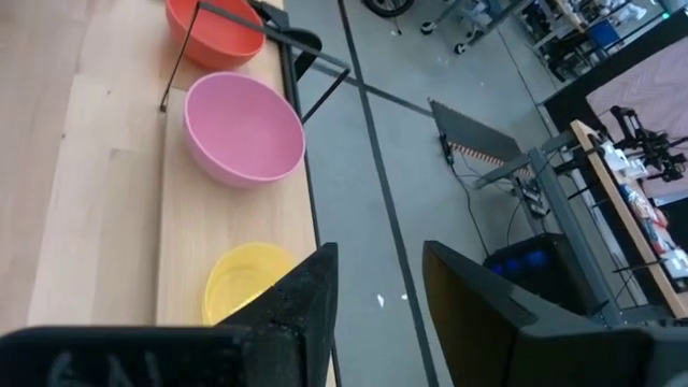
**how much distance between gripper fingers and the yellow bowl at (256, 263)**
31.3 cm

**What distance along the pointing axis separates the jaws from the pink bowl at (244, 129)?**
37.1 cm

**How far left or right should I steer the arm to line up with the pink bowl at (244, 129)?**
Left by 14.8 cm

